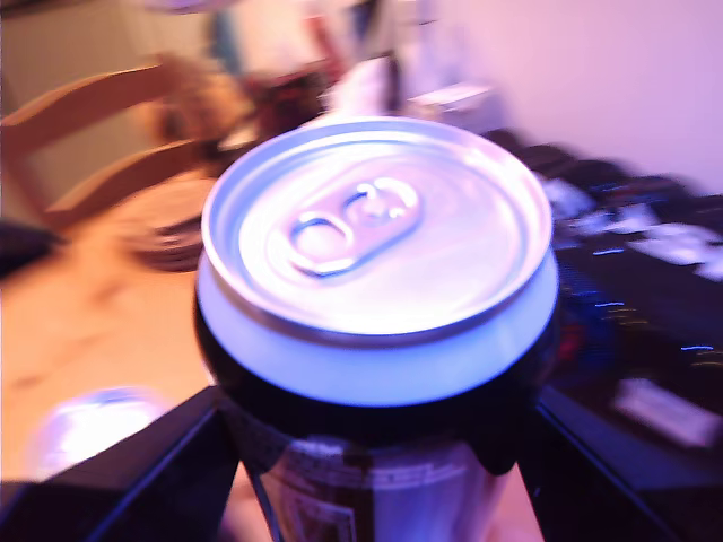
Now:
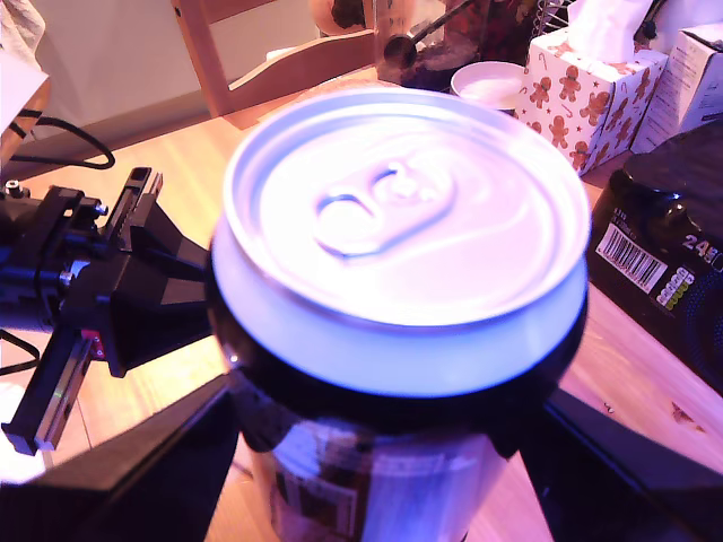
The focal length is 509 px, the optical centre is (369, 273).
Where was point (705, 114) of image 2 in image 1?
hidden
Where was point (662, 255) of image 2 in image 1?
hidden
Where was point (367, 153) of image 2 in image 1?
moved
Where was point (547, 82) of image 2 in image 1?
hidden
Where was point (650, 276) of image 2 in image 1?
hidden
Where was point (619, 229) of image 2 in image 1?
hidden
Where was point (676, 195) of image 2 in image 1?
hidden
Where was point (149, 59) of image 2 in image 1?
out of view
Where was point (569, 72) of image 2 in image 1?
hidden
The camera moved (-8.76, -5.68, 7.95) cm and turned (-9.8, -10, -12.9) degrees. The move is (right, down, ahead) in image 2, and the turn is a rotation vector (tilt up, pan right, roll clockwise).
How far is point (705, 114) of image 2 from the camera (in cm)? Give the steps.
In image 1: hidden, so can't triangulate
Depth by eye ≈ 55.0 cm
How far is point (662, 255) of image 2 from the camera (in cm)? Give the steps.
In image 1: hidden, so can't triangulate
Depth by eye ≈ 41.8 cm
